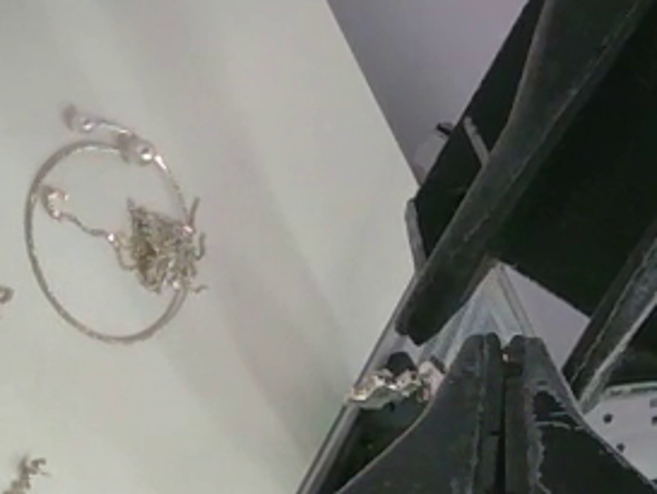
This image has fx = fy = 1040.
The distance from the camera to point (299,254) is 0.697 m.
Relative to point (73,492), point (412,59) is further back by 0.366 m.
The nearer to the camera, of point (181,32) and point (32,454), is point (32,454).
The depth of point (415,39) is 0.859 m.
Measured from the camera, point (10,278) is 0.503 m away.
